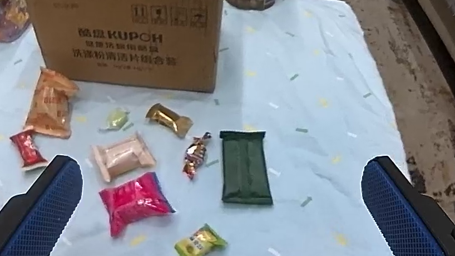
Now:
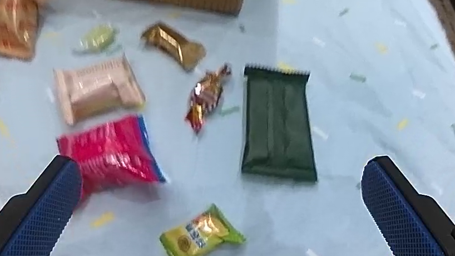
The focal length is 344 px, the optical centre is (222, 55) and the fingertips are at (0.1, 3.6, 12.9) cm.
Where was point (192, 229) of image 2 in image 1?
[194, 239]
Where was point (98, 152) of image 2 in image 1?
[132, 198]
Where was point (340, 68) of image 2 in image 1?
[288, 124]
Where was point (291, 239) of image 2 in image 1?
[258, 242]
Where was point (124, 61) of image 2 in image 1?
[137, 136]
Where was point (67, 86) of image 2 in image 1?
[101, 157]
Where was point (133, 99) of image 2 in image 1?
[148, 162]
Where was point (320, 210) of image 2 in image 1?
[276, 222]
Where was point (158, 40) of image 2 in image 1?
[158, 118]
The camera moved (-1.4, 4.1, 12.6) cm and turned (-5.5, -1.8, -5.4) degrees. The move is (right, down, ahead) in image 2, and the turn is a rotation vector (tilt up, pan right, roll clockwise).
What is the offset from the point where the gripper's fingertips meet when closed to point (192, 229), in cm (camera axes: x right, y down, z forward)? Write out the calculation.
Same point in image 1: (194, 239)
Lens distortion: too large to triangulate
Depth ≈ 18.1 cm
Right of the camera ≈ -1.7 cm
Down from the camera ≈ 10.1 cm
From the fingertips = (right, down, depth) − fingertips = (-1.7, 10.1, 18.1) − (0.1, 3.6, 12.9) = (-1.8, 6.5, 5.2) cm
Between the fingers? no
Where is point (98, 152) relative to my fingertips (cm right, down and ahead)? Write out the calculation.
Same point in image 1: (132, 198)
Lens distortion: too large to triangulate
Depth ≈ 18.6 cm
Right of the camera ≈ -7.2 cm
Down from the camera ≈ 5.7 cm
From the fingertips = (right, down, depth) − fingertips = (-7.2, 5.7, 18.6) − (0.1, 3.6, 12.9) = (-7.3, 2.1, 5.7) cm
Between the fingers? no
